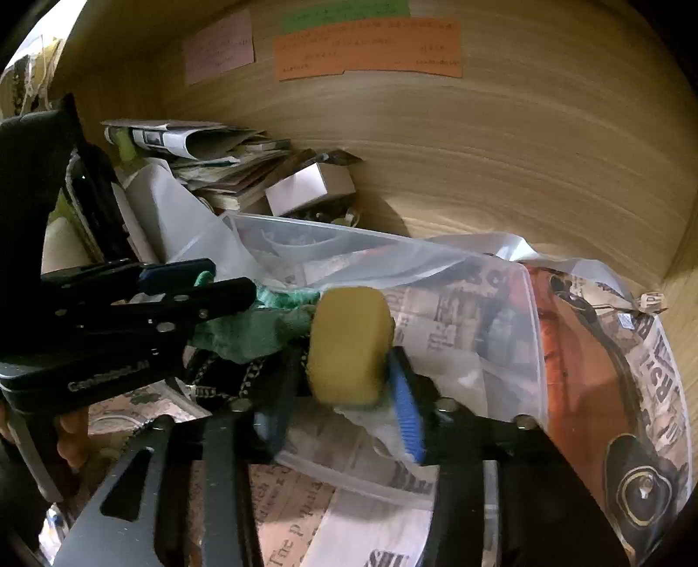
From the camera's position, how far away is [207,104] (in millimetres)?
292

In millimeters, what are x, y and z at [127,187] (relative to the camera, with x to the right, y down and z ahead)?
(-232, -110, 205)

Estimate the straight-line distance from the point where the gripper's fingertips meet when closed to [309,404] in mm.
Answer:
66

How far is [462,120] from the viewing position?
0.200 m

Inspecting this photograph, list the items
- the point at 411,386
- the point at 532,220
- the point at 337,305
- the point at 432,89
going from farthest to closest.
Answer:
the point at 532,220, the point at 432,89, the point at 337,305, the point at 411,386

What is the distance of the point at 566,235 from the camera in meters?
0.212

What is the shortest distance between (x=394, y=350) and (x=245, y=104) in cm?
34.8

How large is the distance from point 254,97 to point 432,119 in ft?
0.723

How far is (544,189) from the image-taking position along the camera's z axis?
7.83 inches

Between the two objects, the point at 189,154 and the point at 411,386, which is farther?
the point at 189,154

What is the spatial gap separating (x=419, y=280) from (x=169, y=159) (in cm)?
29.7

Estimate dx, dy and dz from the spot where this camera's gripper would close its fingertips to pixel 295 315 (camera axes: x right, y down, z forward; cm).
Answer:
(-2.4, -2.4, 0.2)

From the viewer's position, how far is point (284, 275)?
26.9cm

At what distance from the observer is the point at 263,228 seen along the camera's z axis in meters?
0.230

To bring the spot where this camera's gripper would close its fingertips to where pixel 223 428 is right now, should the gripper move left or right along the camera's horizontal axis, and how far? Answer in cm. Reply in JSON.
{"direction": "left", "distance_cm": 3.6}

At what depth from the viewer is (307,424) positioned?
6.43 inches

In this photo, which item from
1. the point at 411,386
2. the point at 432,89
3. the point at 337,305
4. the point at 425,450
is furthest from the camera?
the point at 432,89

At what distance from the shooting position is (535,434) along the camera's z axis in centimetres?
5.9

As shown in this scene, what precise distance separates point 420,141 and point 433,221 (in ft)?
0.303

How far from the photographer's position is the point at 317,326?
122 mm

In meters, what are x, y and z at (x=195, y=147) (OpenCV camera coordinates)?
(-0.151, -0.145, 0.218)

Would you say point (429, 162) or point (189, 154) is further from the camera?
point (429, 162)

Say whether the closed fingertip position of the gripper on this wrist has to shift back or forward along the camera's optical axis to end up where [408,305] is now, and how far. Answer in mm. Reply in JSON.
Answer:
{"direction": "forward", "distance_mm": 107}

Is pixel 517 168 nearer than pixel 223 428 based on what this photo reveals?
No

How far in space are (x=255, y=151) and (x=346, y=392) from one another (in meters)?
0.264

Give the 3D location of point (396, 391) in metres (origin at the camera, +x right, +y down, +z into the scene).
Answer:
(0.021, 0.040, 0.099)

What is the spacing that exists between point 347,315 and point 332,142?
0.236 metres
